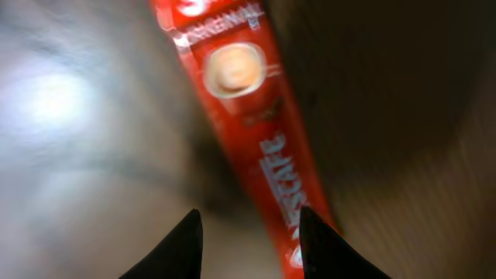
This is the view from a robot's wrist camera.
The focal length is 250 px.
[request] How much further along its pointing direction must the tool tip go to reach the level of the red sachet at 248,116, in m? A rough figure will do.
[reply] About 0.01 meters, forward only.
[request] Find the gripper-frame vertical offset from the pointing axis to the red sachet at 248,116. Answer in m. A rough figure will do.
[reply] Go 0.04 meters up.
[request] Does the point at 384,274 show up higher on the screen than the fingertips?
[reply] No.
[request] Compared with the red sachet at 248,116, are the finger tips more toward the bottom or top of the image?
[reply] The finger tips are nearer the bottom of the image than the red sachet at 248,116.
